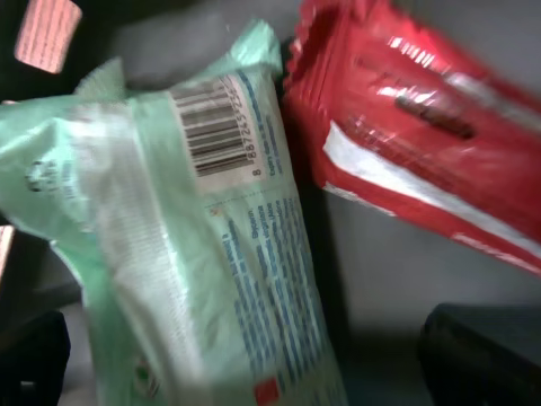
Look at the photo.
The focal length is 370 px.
I want to know how far the spot at (121, 220) is from the camera. 71 millimetres
I want the one farther from the camera, the spot at (177, 82) or the spot at (37, 152). the spot at (177, 82)
Is the spot at (258, 246) or the spot at (405, 228) the nearer one? the spot at (258, 246)
Depth estimate for the spot at (392, 84), please. 76 millimetres
Estimate depth: the spot at (316, 323). 89 millimetres
